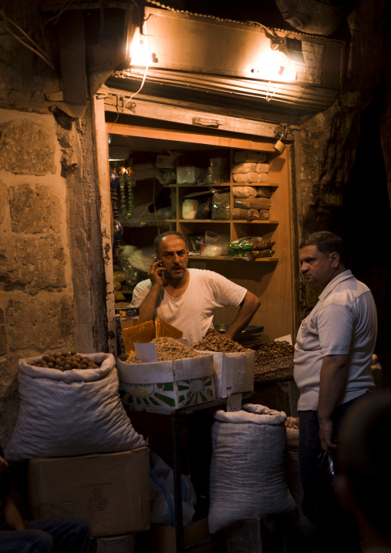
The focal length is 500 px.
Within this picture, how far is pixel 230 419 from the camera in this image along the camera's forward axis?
290 centimetres

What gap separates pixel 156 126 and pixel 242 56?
2.48ft

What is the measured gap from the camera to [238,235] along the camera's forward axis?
4.68 m

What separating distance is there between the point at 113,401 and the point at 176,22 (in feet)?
7.61

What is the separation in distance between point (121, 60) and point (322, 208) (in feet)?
7.39

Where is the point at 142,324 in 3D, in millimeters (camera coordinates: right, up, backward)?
(-333, -300, -3131)

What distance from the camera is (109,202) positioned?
304 cm

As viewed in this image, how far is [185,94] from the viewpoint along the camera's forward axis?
3418 millimetres

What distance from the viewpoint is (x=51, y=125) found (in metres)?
2.84

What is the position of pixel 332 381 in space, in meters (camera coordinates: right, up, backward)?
(0.70, -0.54, -2.58)

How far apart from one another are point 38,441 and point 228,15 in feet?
14.8

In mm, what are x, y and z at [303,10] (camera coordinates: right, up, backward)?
(826, 2031, -3836)

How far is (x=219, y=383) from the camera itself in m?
2.90

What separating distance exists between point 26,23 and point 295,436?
2858 mm

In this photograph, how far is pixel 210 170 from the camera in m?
4.63

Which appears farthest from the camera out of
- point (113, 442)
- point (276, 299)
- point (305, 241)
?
point (276, 299)

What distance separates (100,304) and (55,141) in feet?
3.20

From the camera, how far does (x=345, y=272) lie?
2.83 metres

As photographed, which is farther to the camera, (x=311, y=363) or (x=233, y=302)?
(x=233, y=302)

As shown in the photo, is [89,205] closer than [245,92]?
Yes

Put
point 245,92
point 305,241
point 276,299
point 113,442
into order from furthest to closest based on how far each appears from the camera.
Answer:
point 276,299
point 245,92
point 305,241
point 113,442

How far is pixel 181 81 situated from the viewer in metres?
3.23

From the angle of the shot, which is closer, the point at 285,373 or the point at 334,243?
the point at 334,243
